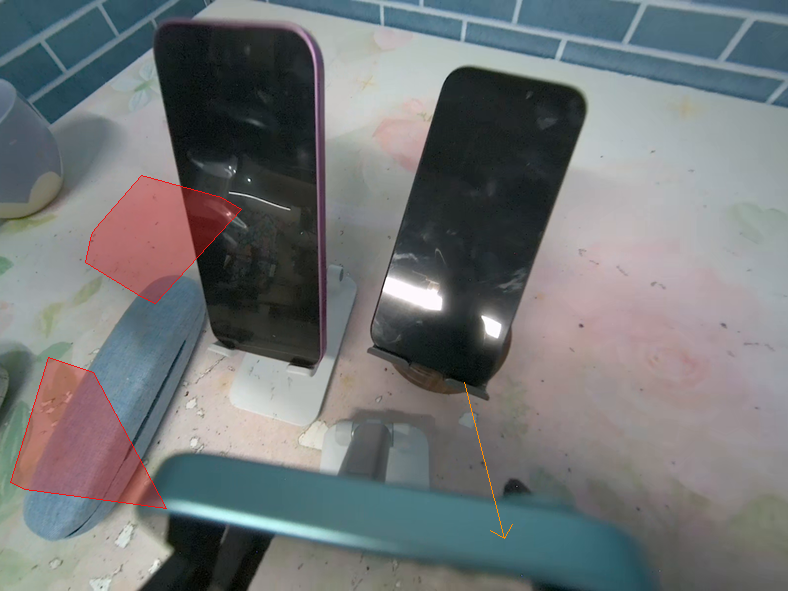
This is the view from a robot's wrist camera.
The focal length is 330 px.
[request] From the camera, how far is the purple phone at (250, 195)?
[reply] 5.9 inches
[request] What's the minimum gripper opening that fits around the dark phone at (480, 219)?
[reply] 2.8 inches
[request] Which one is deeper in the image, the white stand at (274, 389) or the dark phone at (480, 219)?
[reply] the white stand
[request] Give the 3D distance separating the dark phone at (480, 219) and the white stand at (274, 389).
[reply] 6.5 inches
